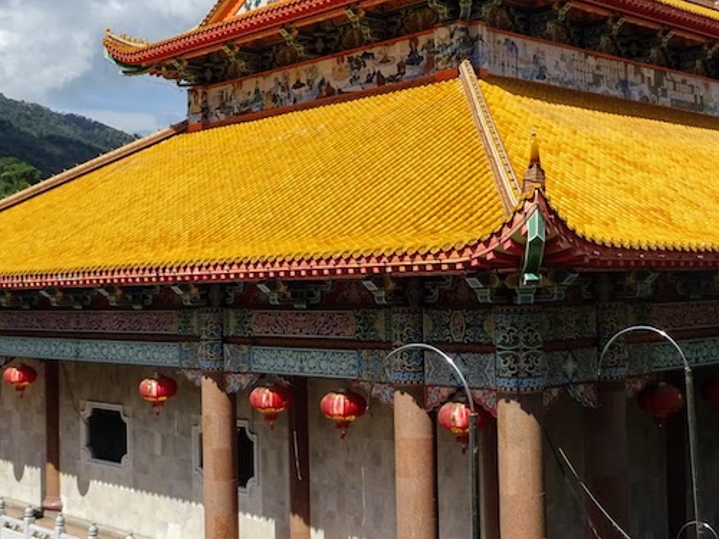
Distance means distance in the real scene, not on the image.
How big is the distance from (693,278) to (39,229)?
11.9m

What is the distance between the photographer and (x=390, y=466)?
14360 mm

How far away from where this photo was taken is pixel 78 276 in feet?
48.4

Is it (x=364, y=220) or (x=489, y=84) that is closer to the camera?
(x=364, y=220)

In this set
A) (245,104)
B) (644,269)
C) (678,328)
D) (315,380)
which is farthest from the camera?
(245,104)

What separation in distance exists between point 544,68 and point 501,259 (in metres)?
7.88

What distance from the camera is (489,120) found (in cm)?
1311

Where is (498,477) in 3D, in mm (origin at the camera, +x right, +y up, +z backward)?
(1679, -2516, -12349)

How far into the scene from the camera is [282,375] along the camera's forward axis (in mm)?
14002

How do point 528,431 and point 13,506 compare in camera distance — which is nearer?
point 528,431

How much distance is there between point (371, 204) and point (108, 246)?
532 centimetres

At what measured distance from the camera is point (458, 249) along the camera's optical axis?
9857 millimetres

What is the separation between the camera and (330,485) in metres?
15.2

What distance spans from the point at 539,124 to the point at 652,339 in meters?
3.52

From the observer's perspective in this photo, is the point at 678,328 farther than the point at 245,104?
No

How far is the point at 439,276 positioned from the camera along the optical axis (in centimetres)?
1172

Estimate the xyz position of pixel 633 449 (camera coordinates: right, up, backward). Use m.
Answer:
(4.02, -2.63, -14.89)

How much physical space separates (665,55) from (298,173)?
26.0ft

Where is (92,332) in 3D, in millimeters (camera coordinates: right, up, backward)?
(-4449, -1057, -17409)

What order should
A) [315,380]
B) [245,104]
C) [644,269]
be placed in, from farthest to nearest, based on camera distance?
1. [245,104]
2. [315,380]
3. [644,269]

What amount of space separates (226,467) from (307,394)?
1561mm

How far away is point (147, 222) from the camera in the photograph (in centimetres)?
1638

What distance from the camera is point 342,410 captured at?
1265 centimetres
